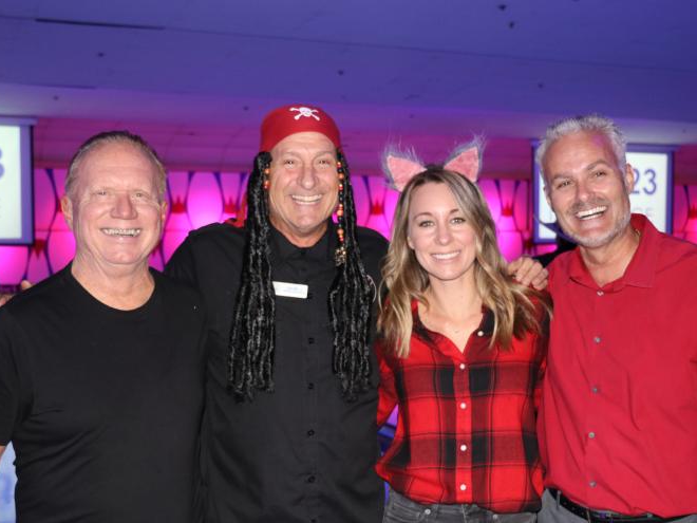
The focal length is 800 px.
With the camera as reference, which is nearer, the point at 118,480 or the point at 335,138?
the point at 118,480

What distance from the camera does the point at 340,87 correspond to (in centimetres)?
731

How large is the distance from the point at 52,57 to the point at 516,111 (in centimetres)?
477

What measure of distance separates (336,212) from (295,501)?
2.73 feet

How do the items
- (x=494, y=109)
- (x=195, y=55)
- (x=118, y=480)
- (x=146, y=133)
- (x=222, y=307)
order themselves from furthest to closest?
(x=146, y=133), (x=494, y=109), (x=195, y=55), (x=222, y=307), (x=118, y=480)

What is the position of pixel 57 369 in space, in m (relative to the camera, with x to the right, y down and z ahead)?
(-0.62, 0.23, 1.71)

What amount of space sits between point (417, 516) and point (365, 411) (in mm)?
321

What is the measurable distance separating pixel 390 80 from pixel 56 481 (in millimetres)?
5946

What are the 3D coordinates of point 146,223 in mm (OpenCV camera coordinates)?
(-459, -86, 1822)

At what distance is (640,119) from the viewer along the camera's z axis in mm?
9686

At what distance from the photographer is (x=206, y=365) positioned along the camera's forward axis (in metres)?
2.01

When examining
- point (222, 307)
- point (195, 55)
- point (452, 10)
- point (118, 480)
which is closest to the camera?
point (118, 480)

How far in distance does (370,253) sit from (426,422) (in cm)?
64

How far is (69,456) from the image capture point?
5.62ft

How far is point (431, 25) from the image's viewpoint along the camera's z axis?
5592 millimetres

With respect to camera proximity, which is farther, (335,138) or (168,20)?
(168,20)

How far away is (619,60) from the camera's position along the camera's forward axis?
22.0ft

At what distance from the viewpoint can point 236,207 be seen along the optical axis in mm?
12321

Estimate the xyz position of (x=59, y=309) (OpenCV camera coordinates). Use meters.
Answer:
(-0.63, 0.10, 1.77)

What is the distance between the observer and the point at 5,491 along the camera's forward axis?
397cm

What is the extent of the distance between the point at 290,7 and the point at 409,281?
11.0 feet

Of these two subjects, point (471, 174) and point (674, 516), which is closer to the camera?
point (674, 516)

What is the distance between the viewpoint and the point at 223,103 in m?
8.36
